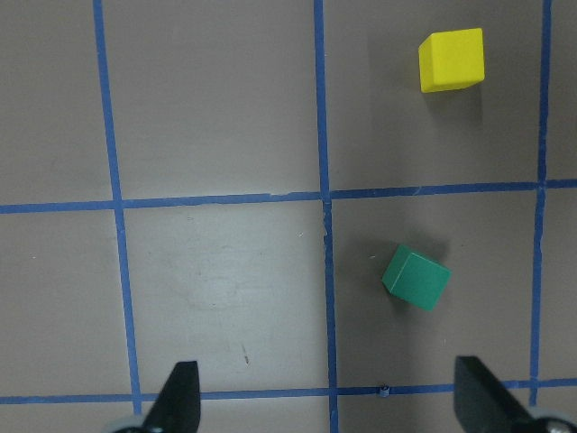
Query: the move from the yellow cube at 452,59 to the green cube at 413,277 in camera left/right, up/down, forward/back? Use millimetres.
Result: Left: 30 mm, down: 216 mm and forward: 29 mm.
Query: Is the green cube at 413,277 narrow enough for the robot's fingers, which open to 41 mm? Reply YES or NO.
Result: NO.
Query: In the robot's view, is the yellow cube at 452,59 wider than 140 mm? Reply YES or NO.
Result: NO.
